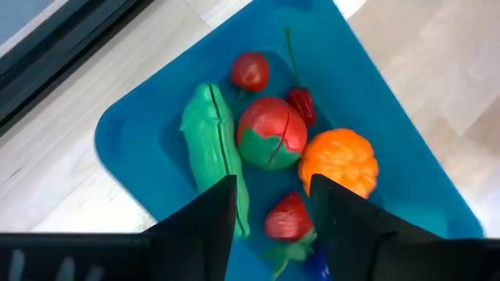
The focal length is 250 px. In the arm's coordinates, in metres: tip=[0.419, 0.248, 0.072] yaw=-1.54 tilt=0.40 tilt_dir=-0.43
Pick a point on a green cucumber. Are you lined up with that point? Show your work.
Green cucumber: at (212, 148)
Spot straight below the gripper: (251, 172)
Error right in the picture ≈ -0.025 m
Error up in the picture ≈ 0.017 m
Picture right, in the arm's axes = (cos(yaw), sin(yaw)) = (cos(-1.54), sin(-1.54)) = (0.031, -1.000)
Picture up, in the arm's axes = (-sin(yaw), cos(yaw)) = (1.000, 0.031)
Move = error right × picture right + error up × picture up = -0.025 × (0.031, -1.000) + 0.017 × (1.000, 0.031) = (0.016, 0.026) m
New position = tip + move = (0.419, 0.248) + (0.016, 0.026) = (0.435, 0.274) m
Distance to move = √(0.016² + 0.026²) = 0.031 m
Lined up (within 0.02 m)? 0.031 ≥ 0.02, so no
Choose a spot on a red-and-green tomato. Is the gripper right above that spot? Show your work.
Red-and-green tomato: at (272, 133)
Spot straight below the gripper: (251, 172)
Error right in the picture ≈ 0.007 m
Error up in the picture ≈ 0.025 m
Picture right, in the arm's axes = (cos(yaw), sin(yaw)) = (cos(-1.54), sin(-1.54)) = (0.031, -1.000)
Picture up, in the arm's axes = (-sin(yaw), cos(yaw)) = (1.000, 0.031)
Move = error right × picture right + error up × picture up = 0.007 × (0.031, -1.000) + 0.025 × (1.000, 0.031) = (0.025, -0.006) m
New position = tip + move = (0.419, 0.248) + (0.025, -0.006) = (0.444, 0.242) m
Distance to move = √(0.025² + (-0.006)²) = 0.026 m
Lined up (within 0.02 m)? 0.026 ≥ 0.02, so no
